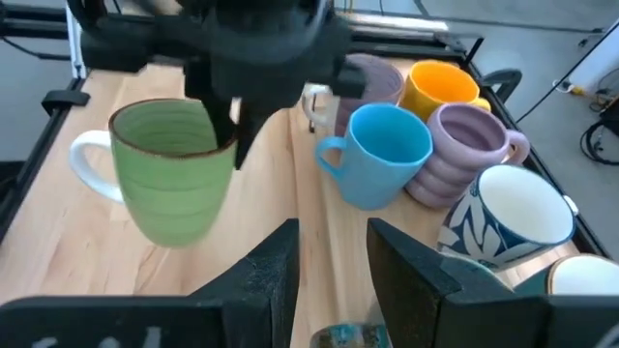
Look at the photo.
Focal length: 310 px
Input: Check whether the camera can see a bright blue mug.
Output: Yes
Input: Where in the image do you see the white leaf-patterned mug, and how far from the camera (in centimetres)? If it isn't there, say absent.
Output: (516,213), 27 cm
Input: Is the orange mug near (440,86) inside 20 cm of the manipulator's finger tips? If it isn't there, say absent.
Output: No
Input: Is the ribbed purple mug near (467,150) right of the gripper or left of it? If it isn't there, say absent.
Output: Right
